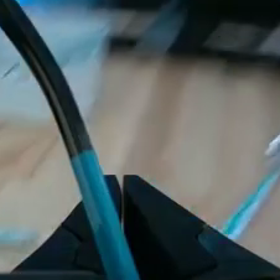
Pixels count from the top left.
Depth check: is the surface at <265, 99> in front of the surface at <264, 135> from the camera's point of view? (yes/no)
no
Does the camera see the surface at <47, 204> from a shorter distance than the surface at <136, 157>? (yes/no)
yes
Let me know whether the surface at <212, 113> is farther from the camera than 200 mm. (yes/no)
yes
